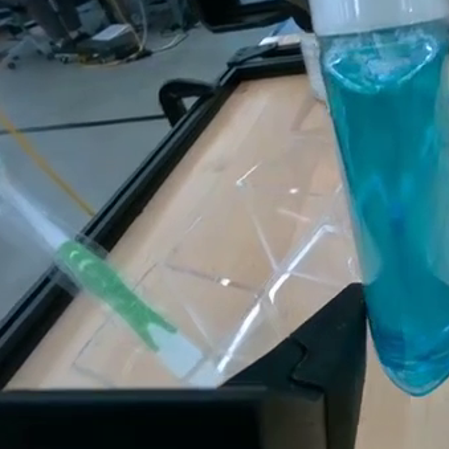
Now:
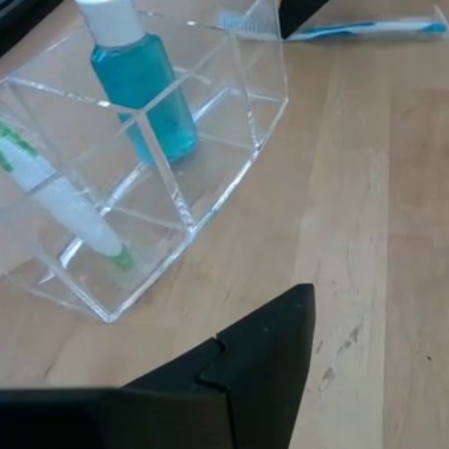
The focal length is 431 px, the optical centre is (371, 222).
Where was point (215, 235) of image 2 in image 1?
hidden
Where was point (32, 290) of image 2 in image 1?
hidden
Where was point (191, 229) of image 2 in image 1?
hidden
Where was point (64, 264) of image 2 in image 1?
hidden
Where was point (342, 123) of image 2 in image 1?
hidden
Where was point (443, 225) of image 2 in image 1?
out of view
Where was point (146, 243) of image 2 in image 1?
hidden
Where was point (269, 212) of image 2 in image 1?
hidden
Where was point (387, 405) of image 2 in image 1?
out of view
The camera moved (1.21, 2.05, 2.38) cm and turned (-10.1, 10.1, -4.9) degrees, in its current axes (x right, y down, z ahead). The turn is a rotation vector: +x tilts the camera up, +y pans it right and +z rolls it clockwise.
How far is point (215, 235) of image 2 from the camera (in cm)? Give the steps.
In image 1: hidden, so can't triangulate
Depth: about 22.6 cm
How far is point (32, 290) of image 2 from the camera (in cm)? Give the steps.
In image 1: hidden, so can't triangulate
Depth: about 20.3 cm
